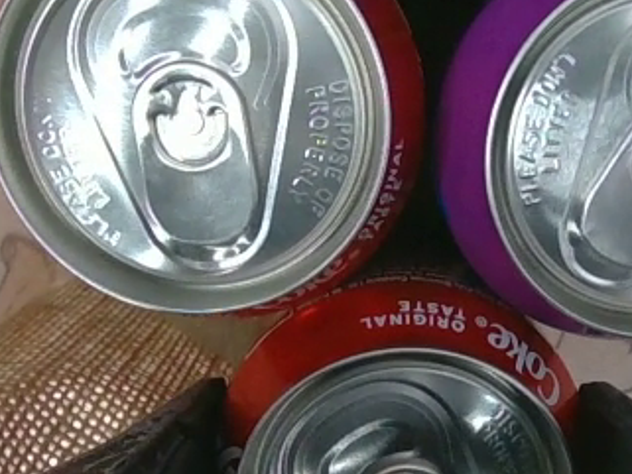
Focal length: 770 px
<question>Pixel (170, 177) to pixel (487, 189), how far (inches)? Digits only.</question>
<answer>1.8</answer>
<question>Which sits in front relative to the camera, pixel (170, 177) or pixel (87, 337)?</question>
<answer>pixel (170, 177)</answer>
<question>How far is pixel (276, 382) from where the picture was taken (inches)? Digits only.</question>
<answer>4.6</answer>
